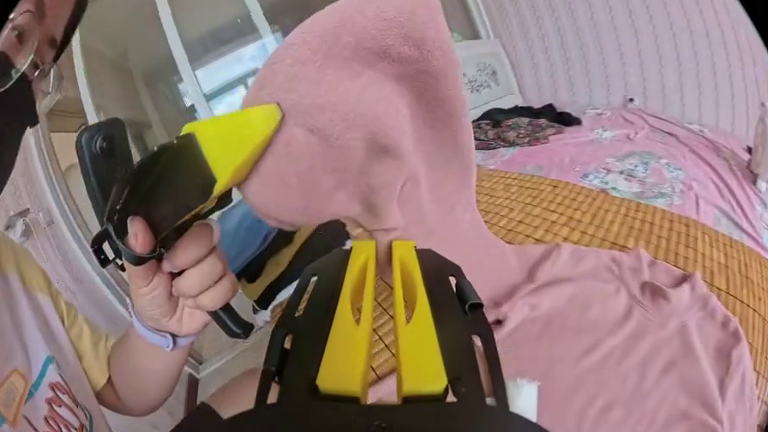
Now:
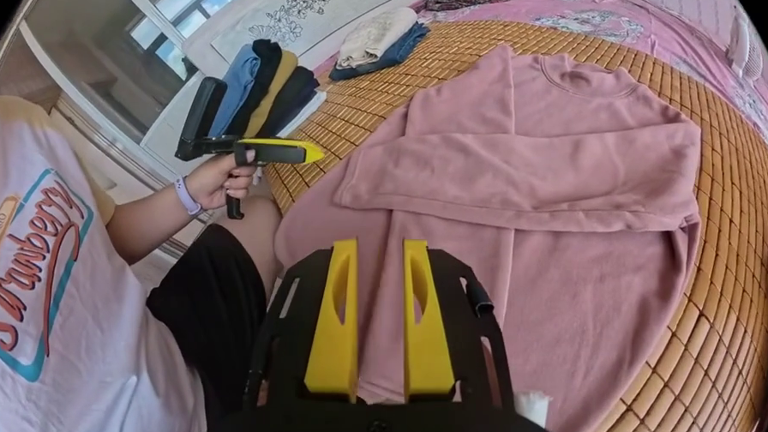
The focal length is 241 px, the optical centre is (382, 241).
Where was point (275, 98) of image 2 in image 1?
[299, 247]
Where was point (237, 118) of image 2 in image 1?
[256, 262]
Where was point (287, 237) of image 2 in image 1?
out of view
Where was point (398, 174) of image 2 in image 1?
hidden
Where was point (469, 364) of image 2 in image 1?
on the gripper
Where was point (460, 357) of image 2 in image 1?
on the gripper
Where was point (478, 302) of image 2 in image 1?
on the gripper
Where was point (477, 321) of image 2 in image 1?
on the gripper
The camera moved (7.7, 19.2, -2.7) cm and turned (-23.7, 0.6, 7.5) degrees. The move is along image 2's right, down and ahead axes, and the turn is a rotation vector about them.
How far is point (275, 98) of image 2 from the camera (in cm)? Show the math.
Same point in image 1: (299, 247)
Lens distortion: too large to triangulate
Depth ≈ 53.4 cm
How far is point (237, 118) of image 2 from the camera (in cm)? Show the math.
Same point in image 1: (256, 262)
Lens distortion: too large to triangulate
Depth ≈ 50.5 cm
